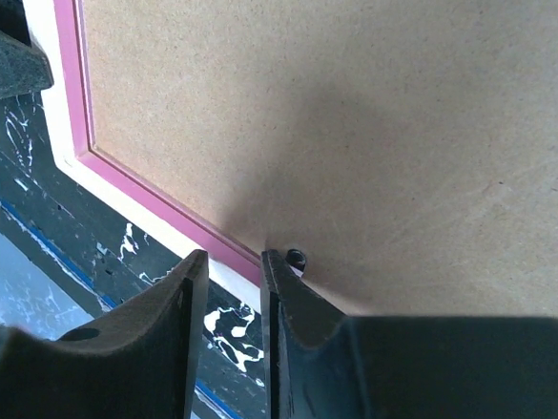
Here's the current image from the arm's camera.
Operator: Does the surface at <271, 192> lie farther from the camera than the surface at <497, 188>?
A. No
B. Yes
Robot: B. Yes
Operator: The surface at <425, 98> or the surface at <314, 243>: which one is farther away from the camera?
A. the surface at <425, 98>
B. the surface at <314, 243>
Robot: B. the surface at <314, 243>
Operator: Could you estimate how far the surface at <381, 57> is from the camera?
A. 14 cm
B. 9 cm
Robot: B. 9 cm
Operator: What is the depth value of the surface at <188, 401>?
A. 45 cm
B. 22 cm
C. 11 cm
D. 5 cm
Robot: C. 11 cm
Operator: In this picture, how far from the camera is the surface at <434, 283>?
A. 12 cm
B. 4 cm
C. 7 cm
D. 2 cm
Robot: A. 12 cm
Operator: Next, the distance between the surface at <497, 188> and the surface at <381, 57>.
A. 4 cm
B. 8 cm
Robot: A. 4 cm
